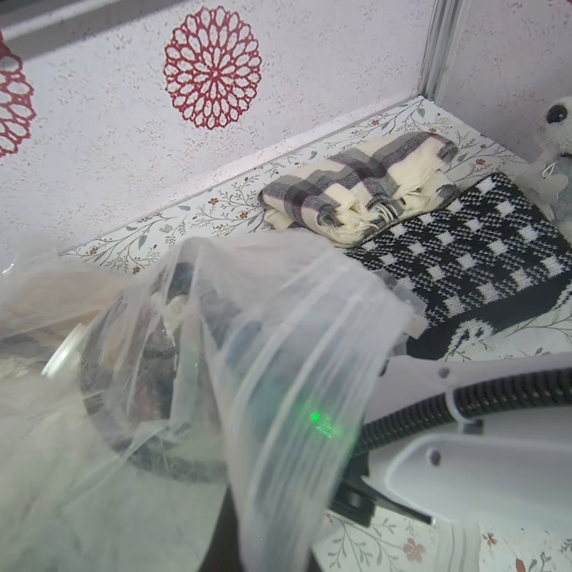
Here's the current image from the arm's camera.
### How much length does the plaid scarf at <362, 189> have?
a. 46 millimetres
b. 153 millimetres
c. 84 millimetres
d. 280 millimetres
d

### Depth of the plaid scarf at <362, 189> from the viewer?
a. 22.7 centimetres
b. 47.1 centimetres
b

